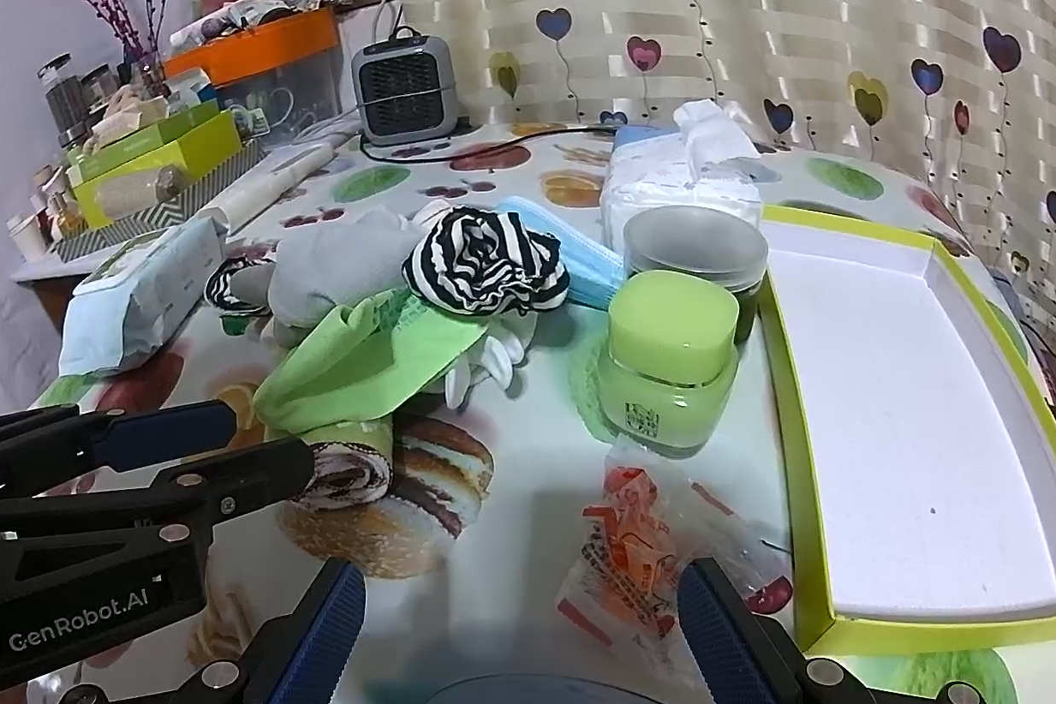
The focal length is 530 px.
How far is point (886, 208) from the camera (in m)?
0.36
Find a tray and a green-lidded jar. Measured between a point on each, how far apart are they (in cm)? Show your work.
Tray: pixel (940, 507), depth ≈ 17.2 cm
Green-lidded jar: pixel (670, 364), depth ≈ 17.8 cm
Offset across the image ≈ 14.2 cm
Depth offset = 17.8 - 17.2 = 0.6 cm
Straight-line distance = √(offset across the image² + depth offset²) = √(14.2² + 0.6²) = 14.2 cm
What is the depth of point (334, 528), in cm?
20.8
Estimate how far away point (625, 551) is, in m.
0.16
